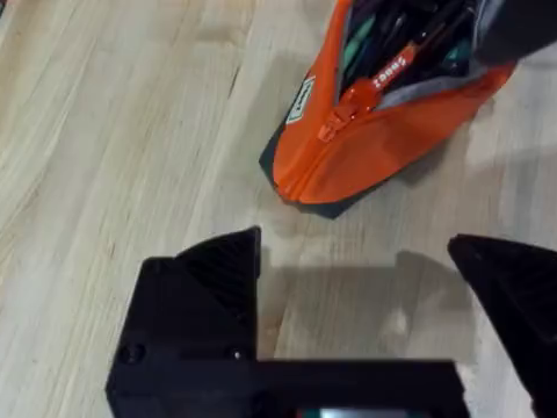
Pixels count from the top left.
Give me the range from the camera to the point at 196,350.
0.116 m
hey which is further back, the point at 392,379 or the point at 268,142
The point at 268,142
Out of the point at 507,106 and the point at 211,332, which is closer in?
The point at 211,332
